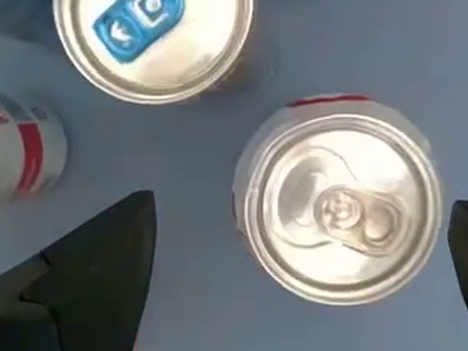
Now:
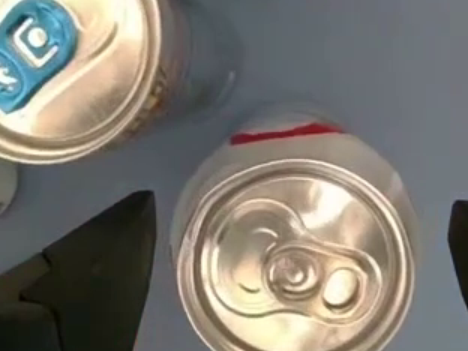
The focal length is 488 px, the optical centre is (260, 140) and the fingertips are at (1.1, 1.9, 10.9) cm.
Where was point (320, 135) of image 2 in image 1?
[364, 101]
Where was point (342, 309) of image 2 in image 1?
[379, 243]
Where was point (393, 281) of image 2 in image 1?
[422, 222]
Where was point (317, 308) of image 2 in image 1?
[358, 240]
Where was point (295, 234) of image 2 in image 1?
[343, 179]
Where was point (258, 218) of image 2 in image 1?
[313, 164]
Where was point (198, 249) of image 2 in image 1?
[262, 188]
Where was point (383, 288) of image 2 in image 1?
[413, 228]
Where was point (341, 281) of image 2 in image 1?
[379, 219]
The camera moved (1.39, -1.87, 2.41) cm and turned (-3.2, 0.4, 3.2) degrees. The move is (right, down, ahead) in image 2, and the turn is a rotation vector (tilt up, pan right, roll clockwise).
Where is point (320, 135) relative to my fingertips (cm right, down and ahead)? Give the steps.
Match in image 1: (364, 101)
Lens distortion: small
With the camera's turn undone = (364, 101) rotated by (3.2, -0.4, -3.2) degrees = (358, 68)
Parallax in y = 68 − 135 = -67 px
Pixels from centre = 68 − 140 = -72 px
Depth = (focal length × move down − pixels from centre × move ahead) / parallax = (488 × (-1.87) − (-72) × 2.41) / (-67) = (-912.56 − (-173.52)) / (-67) = -739.04 / (-67) = 11.0 cm
Right of the camera = (x − centre x) × depth / focal length = (320 − 260) × 11.0 / 488 = 1.4 cm
Down from the camera = (y − centre y) × depth / focal length = (135 − 140) × 11.0 / 488 = -0.1 cm
Offset = (right, down, depth) − fingertips = (1.4, -0.1, 11.0) − (1.1, 1.9, 10.9) = (0.3, -2.0, 0.1) cm
If I closed now, would that point be between the fingertips? no
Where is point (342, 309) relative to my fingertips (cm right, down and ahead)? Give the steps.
Match in image 1: (379, 243)
Lens distortion: small
With the camera's turn undone = (379, 243) rotated by (3.2, -0.4, -3.2) degrees = (379, 208)
Parallax in y = 208 − 309 = -101 px
Pixels from centre = 208 − 140 = 68 px
Depth = (focal length × move down − pixels from centre × move ahead) / parallax = (488 × (-1.87) − 68 × 2.41) / (-101) = (-912.56 − 163.88) / (-101) = -1076.44 / (-101) = 10.7 cm
Right of the camera = (x − centre x) × depth / focal length = (342 − 260) × 10.7 / 488 = 1.8 cm
Down from the camera = (y − centre y) × depth / focal length = (309 − 140) × 10.7 / 488 = 3.7 cm
Offset = (right, down, depth) − fingertips = (1.8, 3.7, 10.7) − (1.1, 1.9, 10.9) = (0.7, 1.8, -0.2) cm
If I closed now, would that point be between the fingertips? maybe
